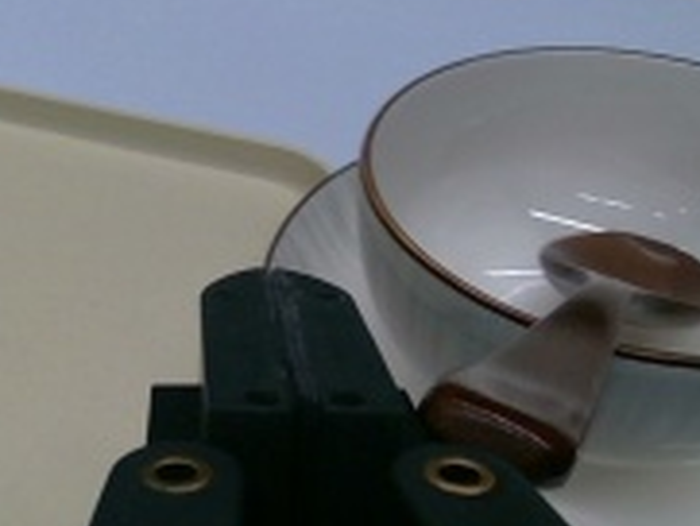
- lens-to-bowl at (659, 195) distance (cm): 23.9
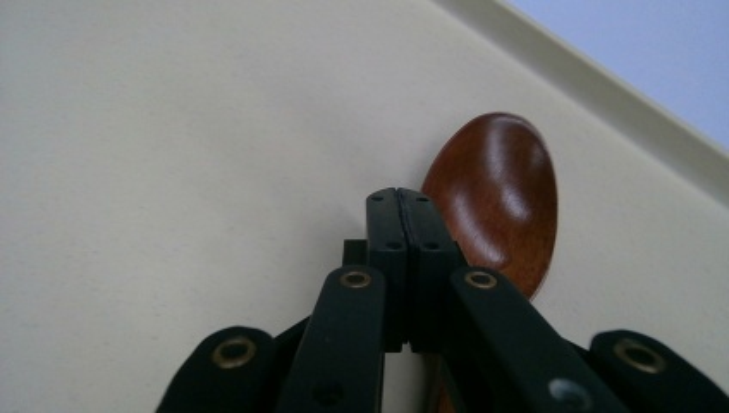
- lens-to-brown wooden spoon at (499, 198) distance (cm): 9.8
